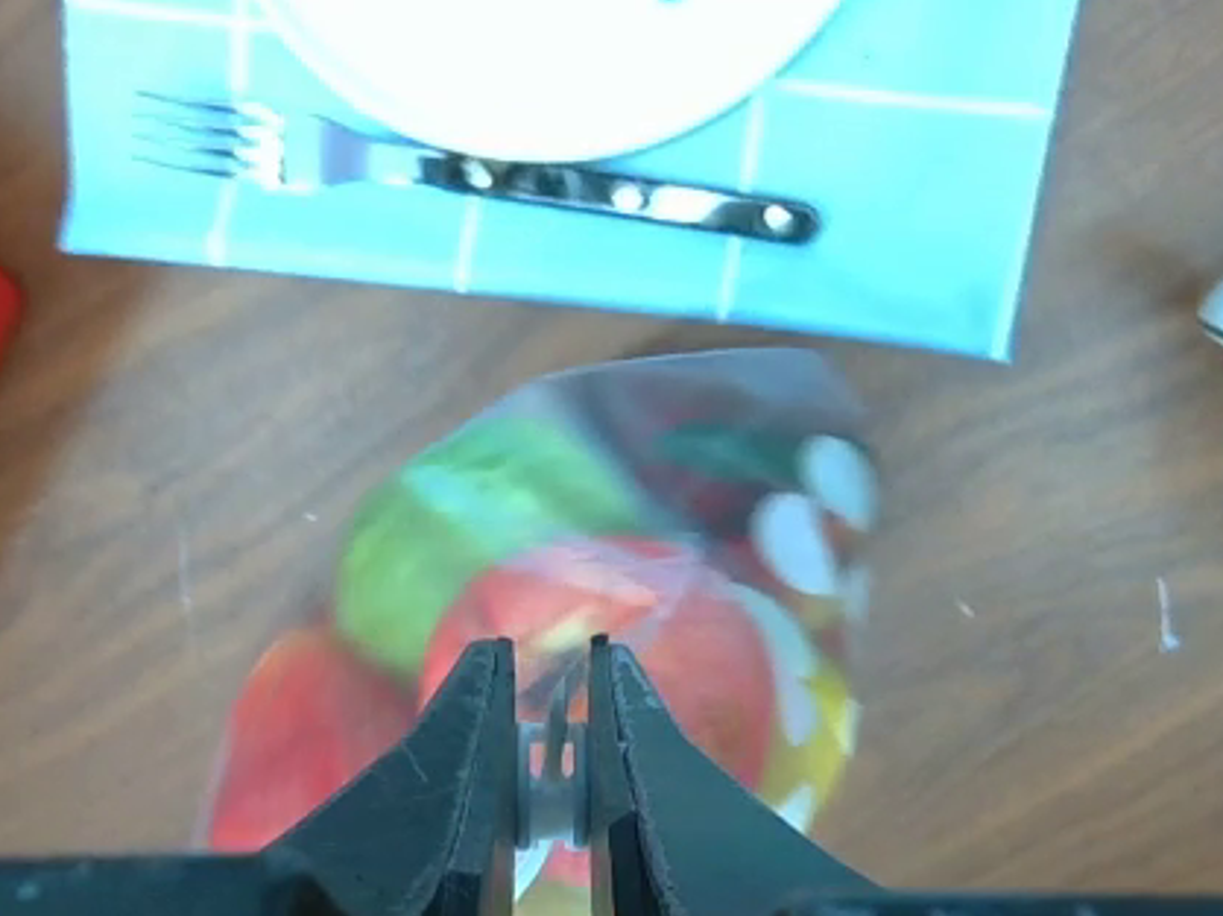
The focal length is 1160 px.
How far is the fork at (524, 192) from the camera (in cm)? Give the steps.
Actual size ~ 21.6 cm
Edges: (139, 124), (799, 242)
Size in pixels = sqrt((799 - 139)**2 + (242 - 124)**2) = 670 px
Distance from the camera = focal length * actual size / size in pixels = 1160 * 21.6 / 670 = 37.4 cm
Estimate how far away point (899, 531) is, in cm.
37.3
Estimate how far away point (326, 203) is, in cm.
37.1
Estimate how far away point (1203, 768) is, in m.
0.376
